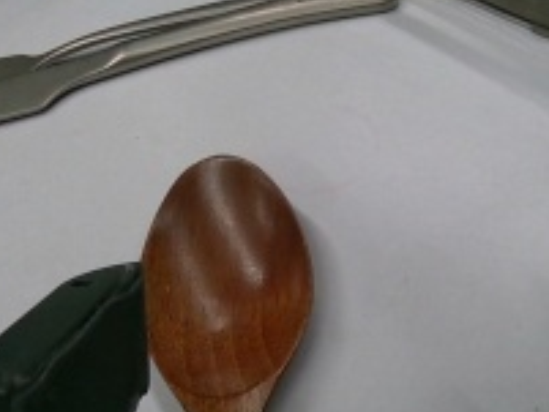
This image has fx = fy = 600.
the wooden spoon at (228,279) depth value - 13.5cm.
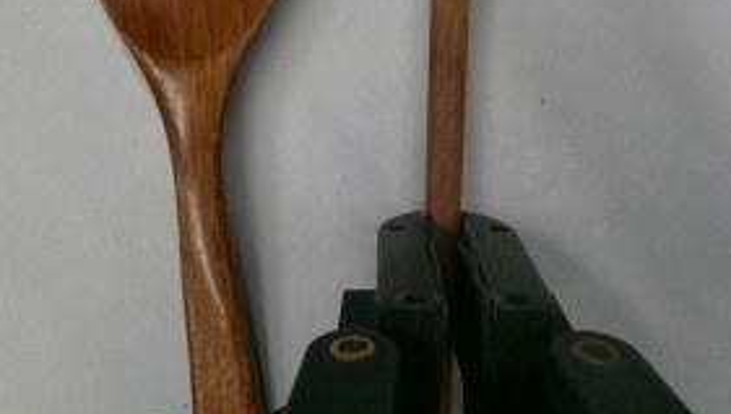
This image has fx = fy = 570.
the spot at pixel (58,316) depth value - 11.6cm.
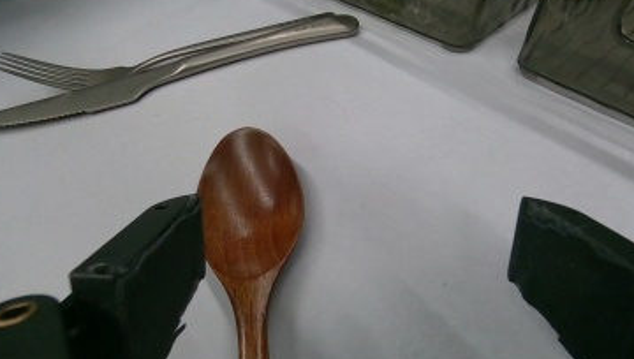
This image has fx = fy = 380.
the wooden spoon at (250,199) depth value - 13.9cm.
